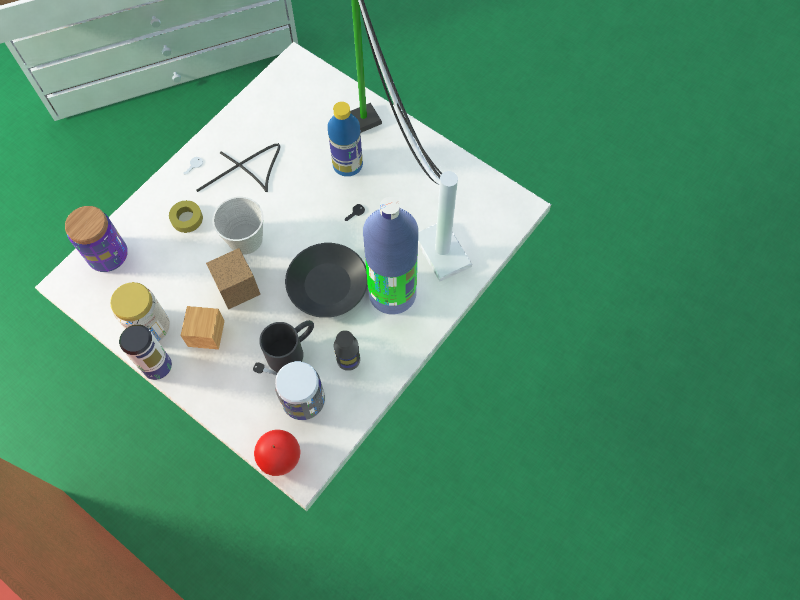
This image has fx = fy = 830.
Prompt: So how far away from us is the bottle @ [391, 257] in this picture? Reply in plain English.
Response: 1.29 metres.

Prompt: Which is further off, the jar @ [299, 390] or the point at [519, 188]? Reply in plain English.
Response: The more distant is the point at [519, 188].

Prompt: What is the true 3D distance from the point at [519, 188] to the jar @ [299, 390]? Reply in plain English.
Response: Somewhere around 0.60 metres.

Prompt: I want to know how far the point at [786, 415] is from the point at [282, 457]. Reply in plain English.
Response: That's roughly 1.47 metres.

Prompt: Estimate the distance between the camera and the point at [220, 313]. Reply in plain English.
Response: Maybe 1.46 metres.

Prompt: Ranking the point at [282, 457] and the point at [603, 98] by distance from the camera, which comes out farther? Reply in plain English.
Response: The more distant is the point at [603, 98].

